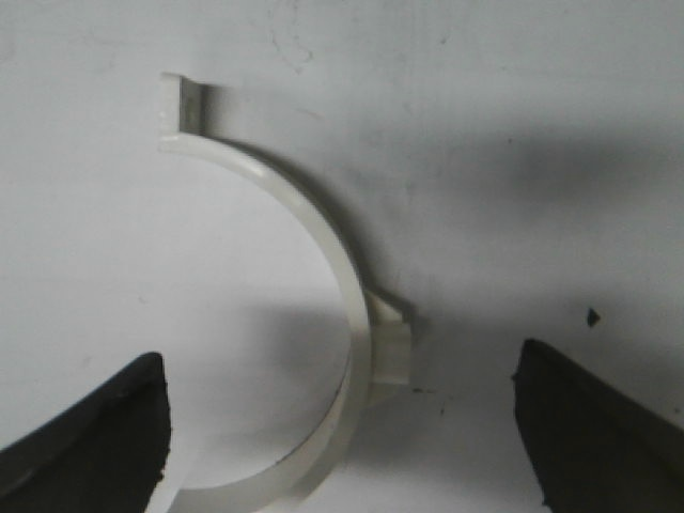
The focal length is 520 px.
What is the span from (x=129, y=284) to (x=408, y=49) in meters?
0.11

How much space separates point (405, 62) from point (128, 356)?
12.8cm

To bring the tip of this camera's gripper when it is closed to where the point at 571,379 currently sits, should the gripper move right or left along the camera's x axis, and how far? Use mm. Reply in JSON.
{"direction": "right", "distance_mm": 38}

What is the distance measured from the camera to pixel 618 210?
16.4 centimetres

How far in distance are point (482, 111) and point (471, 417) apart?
0.320ft

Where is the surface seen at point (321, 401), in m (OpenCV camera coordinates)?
(-0.006, 0.051, 0.173)

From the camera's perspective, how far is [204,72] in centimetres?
16.1

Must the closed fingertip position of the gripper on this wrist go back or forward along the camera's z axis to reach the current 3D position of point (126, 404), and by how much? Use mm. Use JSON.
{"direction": "back", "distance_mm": 24}

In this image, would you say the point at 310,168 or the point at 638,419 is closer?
the point at 638,419

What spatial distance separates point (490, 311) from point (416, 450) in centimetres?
5.2

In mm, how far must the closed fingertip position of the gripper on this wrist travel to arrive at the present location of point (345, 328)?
54

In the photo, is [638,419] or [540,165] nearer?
[638,419]

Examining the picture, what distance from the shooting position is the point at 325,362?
0.17 m

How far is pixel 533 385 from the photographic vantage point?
10.7cm

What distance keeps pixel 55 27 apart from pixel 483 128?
0.439 ft

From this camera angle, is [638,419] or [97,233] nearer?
[638,419]

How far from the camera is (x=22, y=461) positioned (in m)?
0.07

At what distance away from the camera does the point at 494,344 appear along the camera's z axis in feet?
0.56

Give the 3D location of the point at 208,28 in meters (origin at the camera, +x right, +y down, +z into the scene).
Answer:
(-0.039, -0.065, 0.159)

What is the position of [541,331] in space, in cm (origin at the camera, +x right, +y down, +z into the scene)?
(6.5, 2.8, 16.9)

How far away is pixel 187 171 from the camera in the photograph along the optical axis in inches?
6.48

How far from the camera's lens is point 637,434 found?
0.252 ft

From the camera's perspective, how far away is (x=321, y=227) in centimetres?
14.5

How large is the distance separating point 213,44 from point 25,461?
12.5cm

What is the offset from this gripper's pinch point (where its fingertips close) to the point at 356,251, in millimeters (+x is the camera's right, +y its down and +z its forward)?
(3, -30, 50)
